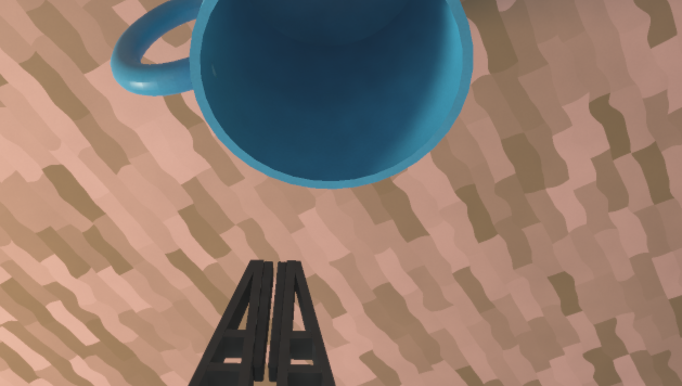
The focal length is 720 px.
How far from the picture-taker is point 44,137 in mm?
335

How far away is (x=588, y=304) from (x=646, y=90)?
131 millimetres

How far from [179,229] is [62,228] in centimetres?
6.1

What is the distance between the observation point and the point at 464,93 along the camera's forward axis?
8.17 inches

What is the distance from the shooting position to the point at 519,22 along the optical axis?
30.8 centimetres

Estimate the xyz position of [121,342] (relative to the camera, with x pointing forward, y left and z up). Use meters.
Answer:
(0.415, 0.128, -0.087)

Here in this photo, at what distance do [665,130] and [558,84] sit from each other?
0.059 m

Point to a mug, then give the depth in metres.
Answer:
(316, 59), 0.296 metres

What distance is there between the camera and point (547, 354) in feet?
1.399

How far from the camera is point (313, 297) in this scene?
1.303ft

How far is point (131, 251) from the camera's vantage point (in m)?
0.376

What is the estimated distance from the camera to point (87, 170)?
34.6 centimetres

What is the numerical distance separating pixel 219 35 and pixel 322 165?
55 millimetres

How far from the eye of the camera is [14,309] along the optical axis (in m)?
0.399

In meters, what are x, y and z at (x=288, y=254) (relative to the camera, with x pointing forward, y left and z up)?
(0.379, 0.028, -0.032)
